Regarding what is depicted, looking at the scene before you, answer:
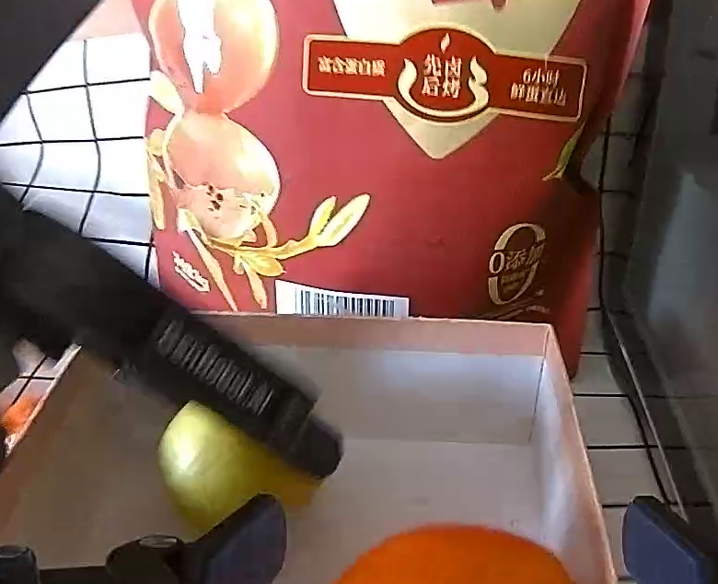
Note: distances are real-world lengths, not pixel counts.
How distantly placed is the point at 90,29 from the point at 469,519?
1.203 ft

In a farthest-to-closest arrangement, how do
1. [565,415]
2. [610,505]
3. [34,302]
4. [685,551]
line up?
[610,505]
[565,415]
[34,302]
[685,551]

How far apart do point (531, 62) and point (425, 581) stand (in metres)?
0.20

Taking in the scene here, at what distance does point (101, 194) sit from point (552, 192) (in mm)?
296

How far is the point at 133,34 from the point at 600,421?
0.35m

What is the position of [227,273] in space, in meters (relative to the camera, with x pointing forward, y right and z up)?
(0.353, -0.068, 0.010)

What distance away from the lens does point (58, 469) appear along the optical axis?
23.2cm

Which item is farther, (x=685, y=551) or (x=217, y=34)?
(x=217, y=34)

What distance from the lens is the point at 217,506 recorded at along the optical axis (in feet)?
0.73

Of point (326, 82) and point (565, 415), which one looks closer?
point (565, 415)

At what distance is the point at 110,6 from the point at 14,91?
0.979ft

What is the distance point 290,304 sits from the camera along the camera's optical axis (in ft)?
1.11

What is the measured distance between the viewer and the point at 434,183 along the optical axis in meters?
0.29

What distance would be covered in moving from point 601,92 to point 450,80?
0.208ft

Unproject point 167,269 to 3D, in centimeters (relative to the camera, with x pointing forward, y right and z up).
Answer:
(40.8, -11.6, 1.5)

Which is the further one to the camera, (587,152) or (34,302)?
(587,152)

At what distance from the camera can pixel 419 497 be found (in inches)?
10.96

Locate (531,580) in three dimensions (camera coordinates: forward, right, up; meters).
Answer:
(0.171, 0.046, -0.078)

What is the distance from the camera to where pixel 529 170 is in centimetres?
27.9

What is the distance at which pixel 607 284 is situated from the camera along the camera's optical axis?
13.71 inches

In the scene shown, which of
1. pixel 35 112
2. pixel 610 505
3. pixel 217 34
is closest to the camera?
pixel 610 505

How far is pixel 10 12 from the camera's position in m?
0.13

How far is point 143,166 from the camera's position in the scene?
437 mm
